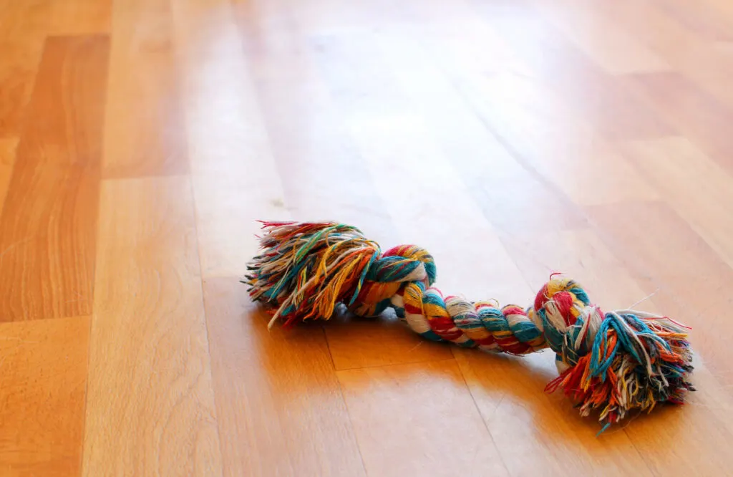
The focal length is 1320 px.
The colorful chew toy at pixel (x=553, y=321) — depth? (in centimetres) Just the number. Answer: 55.4
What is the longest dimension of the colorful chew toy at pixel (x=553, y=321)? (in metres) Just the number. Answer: 0.190
